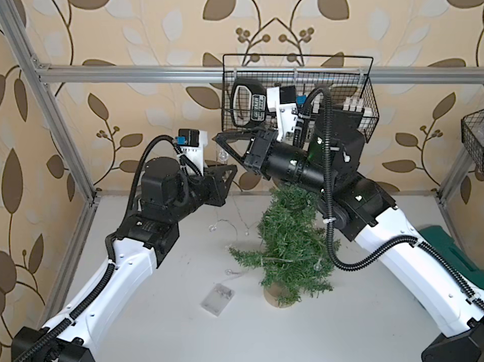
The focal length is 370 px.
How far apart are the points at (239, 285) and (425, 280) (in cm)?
58.8
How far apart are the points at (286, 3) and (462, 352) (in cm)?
77.2
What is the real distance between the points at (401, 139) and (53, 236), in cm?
102.6
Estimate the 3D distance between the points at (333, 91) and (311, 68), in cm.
8.2
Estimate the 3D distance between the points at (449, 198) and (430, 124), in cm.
30.2
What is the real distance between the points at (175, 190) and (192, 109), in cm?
49.6
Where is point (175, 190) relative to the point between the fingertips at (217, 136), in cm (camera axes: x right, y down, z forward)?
-6.8, 9.0, -1.0
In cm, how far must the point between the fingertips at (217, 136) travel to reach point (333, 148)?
21.2
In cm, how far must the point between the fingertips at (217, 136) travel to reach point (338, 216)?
24.4
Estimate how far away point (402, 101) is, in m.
1.012
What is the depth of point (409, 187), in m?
1.256
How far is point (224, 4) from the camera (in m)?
0.827
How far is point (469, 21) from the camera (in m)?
0.852
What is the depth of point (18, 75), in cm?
91.1
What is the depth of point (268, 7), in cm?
83.8
